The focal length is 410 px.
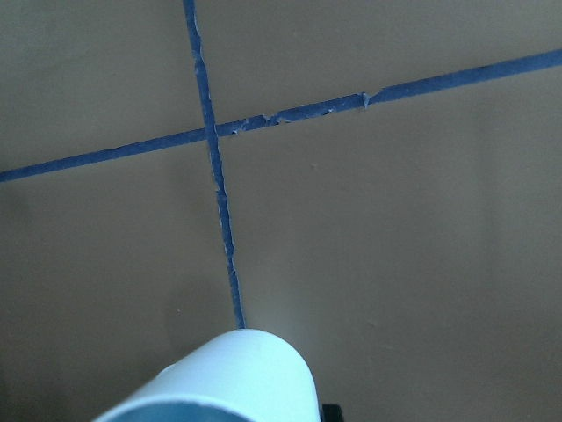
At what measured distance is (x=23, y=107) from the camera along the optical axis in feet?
1.292

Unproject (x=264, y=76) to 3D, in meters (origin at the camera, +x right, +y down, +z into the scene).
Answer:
(-0.014, -0.104, 0.318)

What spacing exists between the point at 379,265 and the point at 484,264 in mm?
71

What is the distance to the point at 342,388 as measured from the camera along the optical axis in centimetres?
32.2

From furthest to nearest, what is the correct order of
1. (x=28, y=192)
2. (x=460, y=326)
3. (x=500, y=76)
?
(x=28, y=192) > (x=460, y=326) > (x=500, y=76)

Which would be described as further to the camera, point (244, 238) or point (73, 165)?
point (73, 165)

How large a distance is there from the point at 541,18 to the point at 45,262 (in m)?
0.462

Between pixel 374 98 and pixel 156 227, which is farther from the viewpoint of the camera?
pixel 156 227

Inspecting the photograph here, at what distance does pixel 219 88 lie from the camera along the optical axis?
12.98 inches

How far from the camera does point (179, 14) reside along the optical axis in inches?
13.18

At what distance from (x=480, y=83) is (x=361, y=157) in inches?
3.64

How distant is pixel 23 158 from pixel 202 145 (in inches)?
7.81

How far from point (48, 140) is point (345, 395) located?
353 millimetres

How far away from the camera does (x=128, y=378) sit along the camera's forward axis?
0.386 meters

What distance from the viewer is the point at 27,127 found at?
394 millimetres

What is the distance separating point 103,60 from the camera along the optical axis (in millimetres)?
361

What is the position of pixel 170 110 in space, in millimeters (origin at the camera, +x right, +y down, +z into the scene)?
(-95, -84, 345)

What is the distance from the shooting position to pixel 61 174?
0.387m

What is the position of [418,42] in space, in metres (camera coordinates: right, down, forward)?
(0.095, -0.116, 0.282)

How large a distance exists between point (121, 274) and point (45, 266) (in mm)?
92

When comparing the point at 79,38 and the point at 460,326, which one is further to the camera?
the point at 79,38

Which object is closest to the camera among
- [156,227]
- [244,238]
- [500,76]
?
[500,76]

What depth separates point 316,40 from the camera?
303 millimetres
